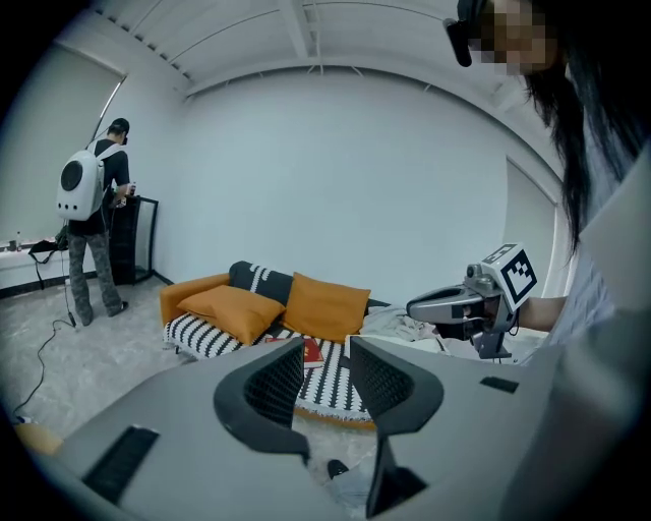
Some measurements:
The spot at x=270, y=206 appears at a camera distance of 114 centimetres.
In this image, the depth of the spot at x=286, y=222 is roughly 114 centimetres.
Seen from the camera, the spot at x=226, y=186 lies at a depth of 117 centimetres.
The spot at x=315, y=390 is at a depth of 55 centimetres.
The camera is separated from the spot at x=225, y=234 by 122 centimetres.
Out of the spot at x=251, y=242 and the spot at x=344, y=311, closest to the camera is the spot at x=344, y=311.
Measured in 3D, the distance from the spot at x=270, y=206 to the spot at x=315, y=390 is 123 centimetres.
